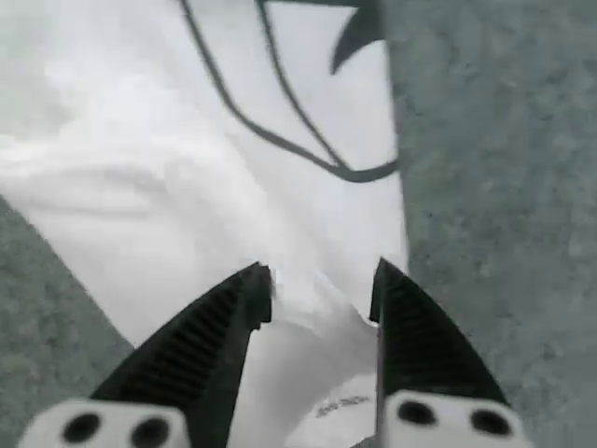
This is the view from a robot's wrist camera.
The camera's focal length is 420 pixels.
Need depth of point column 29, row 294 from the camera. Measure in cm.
15.9 cm.

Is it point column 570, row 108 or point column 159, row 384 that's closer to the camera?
Point column 159, row 384.

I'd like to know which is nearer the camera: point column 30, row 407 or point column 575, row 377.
Point column 30, row 407.

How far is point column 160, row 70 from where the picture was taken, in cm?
13.6 cm.

